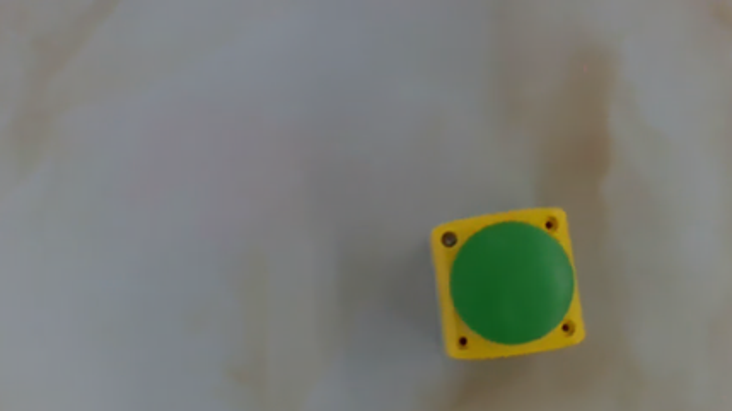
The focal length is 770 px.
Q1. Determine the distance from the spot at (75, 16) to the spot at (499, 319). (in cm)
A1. Just about 32.1 cm.

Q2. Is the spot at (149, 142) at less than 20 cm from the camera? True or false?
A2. False.

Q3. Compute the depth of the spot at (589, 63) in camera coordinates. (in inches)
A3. Somewhere near 18.6 in.

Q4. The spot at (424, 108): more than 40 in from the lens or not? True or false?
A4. False.

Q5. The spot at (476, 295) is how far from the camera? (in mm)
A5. Maybe 376 mm.

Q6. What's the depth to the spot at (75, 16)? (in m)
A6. The camera is 0.487 m from the spot at (75, 16).

